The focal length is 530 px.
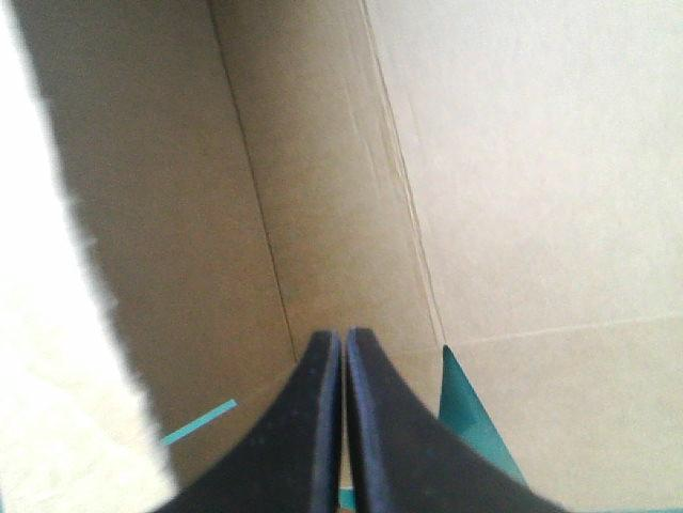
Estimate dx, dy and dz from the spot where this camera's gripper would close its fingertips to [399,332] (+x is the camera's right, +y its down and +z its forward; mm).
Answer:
(37, 32, 204)

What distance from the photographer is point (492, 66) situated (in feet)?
0.952

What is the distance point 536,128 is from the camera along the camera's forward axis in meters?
0.285

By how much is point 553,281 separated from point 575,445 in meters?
0.091

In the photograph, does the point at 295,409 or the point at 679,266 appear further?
the point at 679,266

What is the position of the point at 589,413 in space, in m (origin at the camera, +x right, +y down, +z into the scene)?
(0.137, 0.099, 0.290)

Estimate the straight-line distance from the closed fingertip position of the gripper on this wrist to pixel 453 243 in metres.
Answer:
0.200

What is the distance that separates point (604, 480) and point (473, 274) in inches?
5.12

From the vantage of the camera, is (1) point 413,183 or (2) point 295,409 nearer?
(2) point 295,409

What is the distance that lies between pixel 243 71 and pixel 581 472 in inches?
12.26

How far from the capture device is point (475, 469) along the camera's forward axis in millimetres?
67

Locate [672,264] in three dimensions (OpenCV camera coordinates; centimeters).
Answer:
(16.9, 1.7, 26.9)

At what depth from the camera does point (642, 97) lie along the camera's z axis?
0.871 feet

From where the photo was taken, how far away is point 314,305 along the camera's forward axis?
34.3 cm

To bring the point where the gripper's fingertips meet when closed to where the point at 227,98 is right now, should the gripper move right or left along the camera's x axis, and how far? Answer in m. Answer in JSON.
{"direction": "left", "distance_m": 0.073}

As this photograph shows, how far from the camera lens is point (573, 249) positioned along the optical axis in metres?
0.285

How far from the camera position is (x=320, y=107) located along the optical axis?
12.93 inches

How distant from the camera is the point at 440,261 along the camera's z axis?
311mm

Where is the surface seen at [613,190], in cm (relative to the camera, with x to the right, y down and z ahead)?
(14.2, -2.0, 27.5)

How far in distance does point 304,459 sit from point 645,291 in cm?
26.2

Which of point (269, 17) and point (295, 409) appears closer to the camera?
point (295, 409)

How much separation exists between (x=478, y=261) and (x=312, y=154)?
0.121 meters

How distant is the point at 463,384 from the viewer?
312 mm

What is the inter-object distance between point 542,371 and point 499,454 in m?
0.056

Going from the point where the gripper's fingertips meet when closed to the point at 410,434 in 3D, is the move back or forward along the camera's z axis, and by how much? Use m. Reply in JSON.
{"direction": "back", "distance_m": 0.044}
